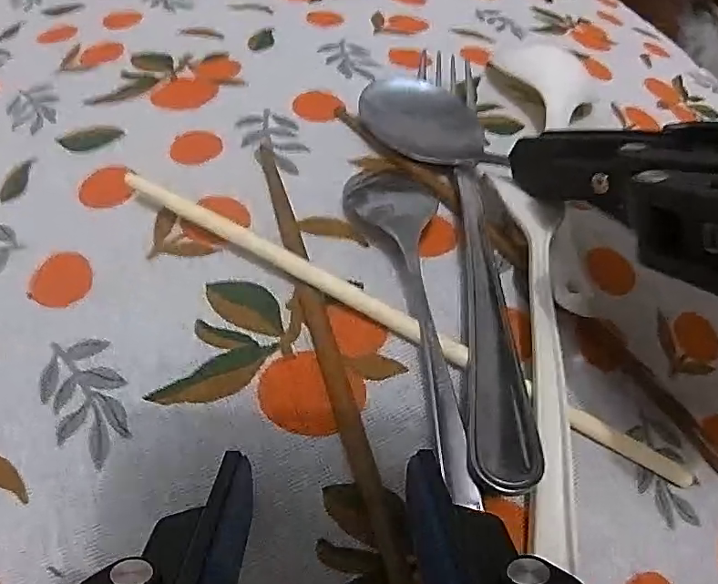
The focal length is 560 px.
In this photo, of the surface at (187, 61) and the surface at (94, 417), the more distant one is the surface at (187, 61).
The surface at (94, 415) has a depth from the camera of 13 cm.
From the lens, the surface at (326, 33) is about 25 cm away.
